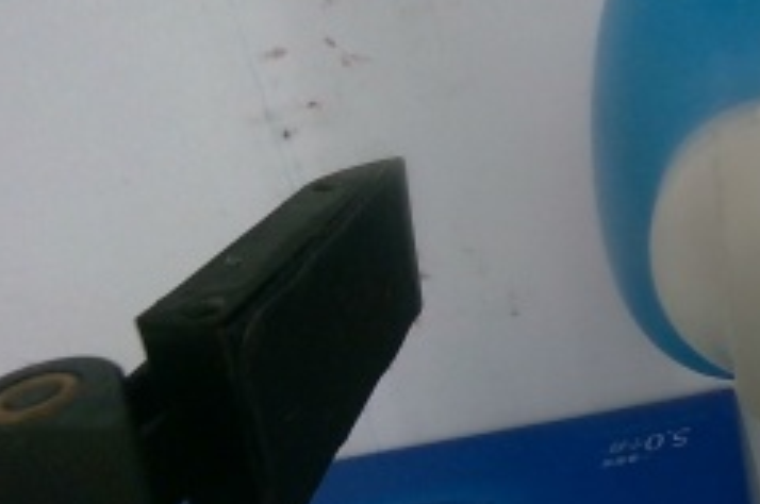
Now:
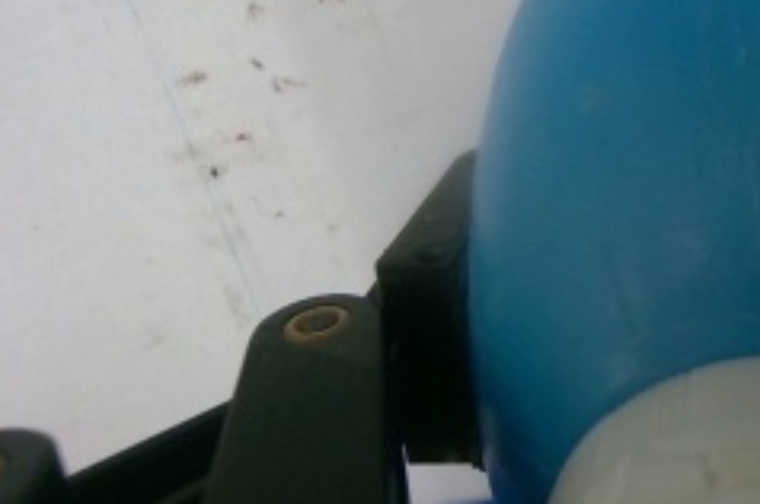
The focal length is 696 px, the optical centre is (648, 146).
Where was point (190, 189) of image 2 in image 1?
[263, 149]
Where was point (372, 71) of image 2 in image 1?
[427, 50]
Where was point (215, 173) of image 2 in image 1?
[287, 135]
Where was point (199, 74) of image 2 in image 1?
[280, 50]
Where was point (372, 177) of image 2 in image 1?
[422, 139]
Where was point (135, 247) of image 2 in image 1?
[212, 199]
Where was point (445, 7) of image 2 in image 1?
out of view
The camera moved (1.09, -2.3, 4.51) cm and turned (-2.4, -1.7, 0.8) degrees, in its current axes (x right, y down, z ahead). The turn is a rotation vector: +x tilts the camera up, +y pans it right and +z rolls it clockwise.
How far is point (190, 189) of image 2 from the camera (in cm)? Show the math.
Same point in image 1: (263, 149)
Lens distortion: small
Corrected for the turn = (263, 149) rotated by (2.4, 1.7, -0.8) degrees = (289, 125)
Shift in x = 289 − 190 = 99 px
Pixels from centre = 289 − 648 = -359 px
Depth = (focal length × move right − pixels from centre × move ahead) ÷ shift = (696 × 1.09 − (-359) × 4.51) ÷ 99 = (758.64 − (-1619.09)) ÷ 99 = 2377.73 ÷ 99 = 24.0 cm
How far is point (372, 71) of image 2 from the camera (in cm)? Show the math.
Same point in image 1: (427, 50)
Lens distortion: small
Corrected for the turn = (427, 50) rotated by (2.4, 1.7, -0.8) degrees = (447, 24)
Shift in x = 447 − 372 = 75 px
Pixels from centre = 447 − 648 = -201 px
Depth = (focal length × move right − pixels from centre × move ahead) ÷ shift = (696 × 1.09 − (-201) × 4.51) ÷ 75 = (758.64 − (-906.51)) ÷ 75 = 1665.15 ÷ 75 = 22.2 cm
